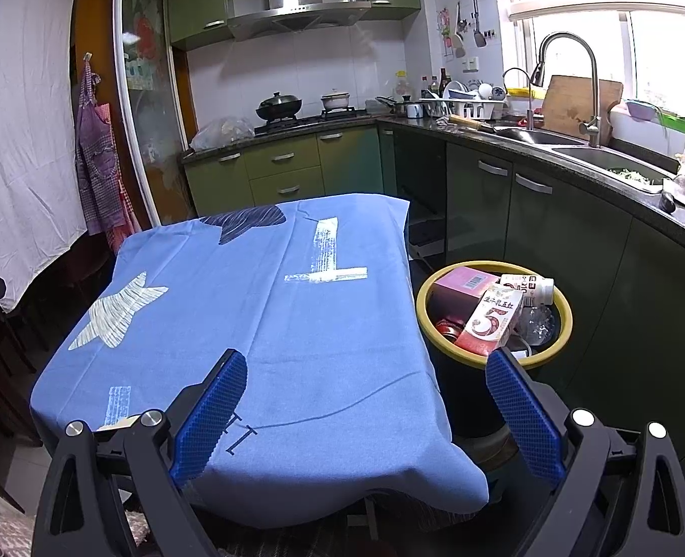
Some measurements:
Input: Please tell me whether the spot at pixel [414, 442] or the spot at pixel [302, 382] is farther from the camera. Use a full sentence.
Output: Looking at the spot at pixel [414, 442] and the spot at pixel [302, 382], the one further back is the spot at pixel [302, 382].
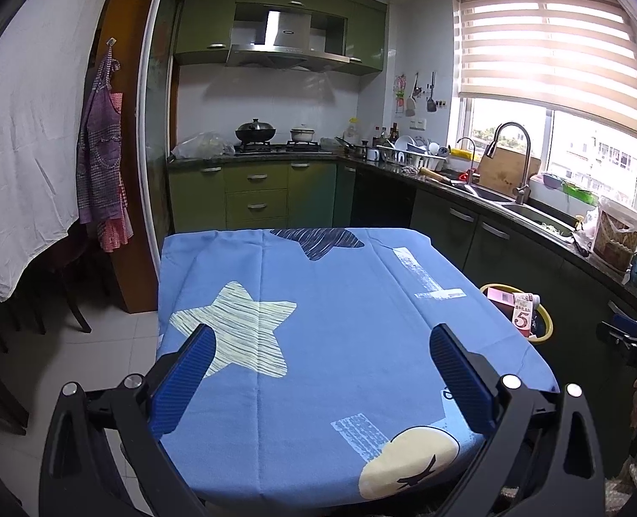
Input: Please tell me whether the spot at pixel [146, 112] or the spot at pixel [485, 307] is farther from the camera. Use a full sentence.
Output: Looking at the spot at pixel [146, 112] and the spot at pixel [485, 307], the one further back is the spot at pixel [146, 112].
